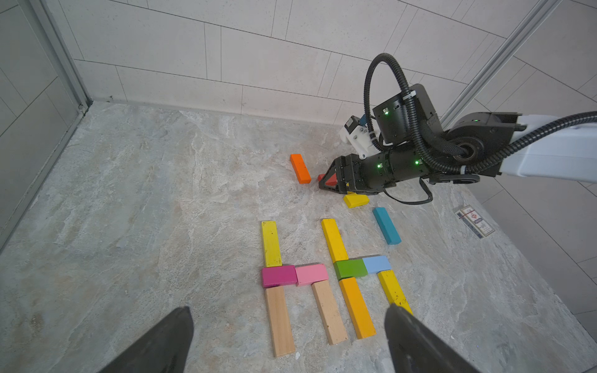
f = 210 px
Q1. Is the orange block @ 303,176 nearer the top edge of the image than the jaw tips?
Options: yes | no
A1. yes

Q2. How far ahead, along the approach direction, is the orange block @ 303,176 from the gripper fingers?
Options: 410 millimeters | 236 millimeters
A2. 410 millimeters

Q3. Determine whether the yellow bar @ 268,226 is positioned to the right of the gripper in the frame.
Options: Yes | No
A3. No

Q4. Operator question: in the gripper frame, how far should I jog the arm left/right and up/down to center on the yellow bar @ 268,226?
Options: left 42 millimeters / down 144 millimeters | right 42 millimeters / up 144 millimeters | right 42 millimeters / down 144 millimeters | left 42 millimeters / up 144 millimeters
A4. left 42 millimeters / down 144 millimeters

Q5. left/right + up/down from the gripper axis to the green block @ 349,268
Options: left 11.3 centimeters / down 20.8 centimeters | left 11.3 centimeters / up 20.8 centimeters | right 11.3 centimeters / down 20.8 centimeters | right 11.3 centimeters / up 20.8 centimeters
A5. right 11.3 centimeters / down 20.8 centimeters

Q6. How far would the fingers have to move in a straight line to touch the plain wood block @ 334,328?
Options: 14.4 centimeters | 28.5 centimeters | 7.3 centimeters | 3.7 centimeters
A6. 28.5 centimeters

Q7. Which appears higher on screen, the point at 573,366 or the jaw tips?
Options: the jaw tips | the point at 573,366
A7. the jaw tips

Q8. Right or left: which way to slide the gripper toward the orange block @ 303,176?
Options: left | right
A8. right

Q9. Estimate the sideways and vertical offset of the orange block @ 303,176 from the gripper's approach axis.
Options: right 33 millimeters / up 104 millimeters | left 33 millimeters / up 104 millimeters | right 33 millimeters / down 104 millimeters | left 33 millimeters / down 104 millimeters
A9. right 33 millimeters / down 104 millimeters

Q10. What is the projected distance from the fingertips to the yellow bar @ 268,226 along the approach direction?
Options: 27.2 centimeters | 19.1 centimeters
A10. 27.2 centimeters

